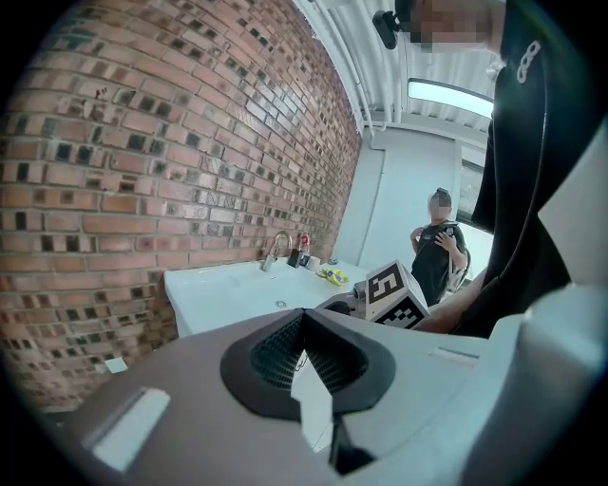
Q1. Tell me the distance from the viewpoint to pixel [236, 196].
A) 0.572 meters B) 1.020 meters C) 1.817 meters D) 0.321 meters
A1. A) 0.572 meters

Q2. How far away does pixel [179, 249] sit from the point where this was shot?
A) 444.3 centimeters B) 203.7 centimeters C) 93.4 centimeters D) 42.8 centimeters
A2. D) 42.8 centimeters

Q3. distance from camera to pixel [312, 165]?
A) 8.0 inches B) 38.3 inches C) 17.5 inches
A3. B) 38.3 inches

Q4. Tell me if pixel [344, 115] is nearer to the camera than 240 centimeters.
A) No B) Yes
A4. B) Yes

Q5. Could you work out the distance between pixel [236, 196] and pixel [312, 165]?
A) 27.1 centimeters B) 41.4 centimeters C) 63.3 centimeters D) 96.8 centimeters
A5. C) 63.3 centimeters

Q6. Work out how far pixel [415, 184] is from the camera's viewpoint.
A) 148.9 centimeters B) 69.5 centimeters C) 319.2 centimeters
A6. A) 148.9 centimeters

